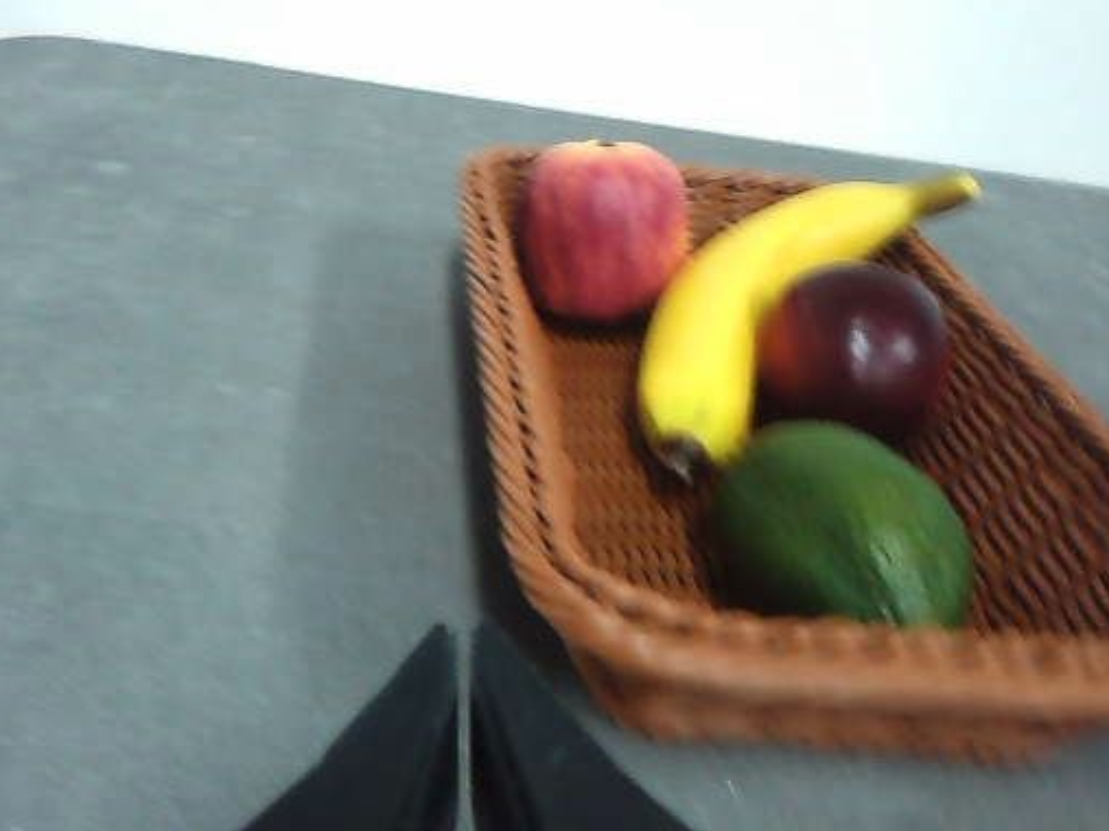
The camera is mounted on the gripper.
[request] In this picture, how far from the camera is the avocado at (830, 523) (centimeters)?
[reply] 25.3 centimeters
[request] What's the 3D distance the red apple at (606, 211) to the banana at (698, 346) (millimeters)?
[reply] 70 millimeters
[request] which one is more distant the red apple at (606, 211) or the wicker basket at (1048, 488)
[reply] the red apple
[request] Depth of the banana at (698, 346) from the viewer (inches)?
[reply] 13.6 inches
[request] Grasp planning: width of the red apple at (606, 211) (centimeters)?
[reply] 6.6 centimeters
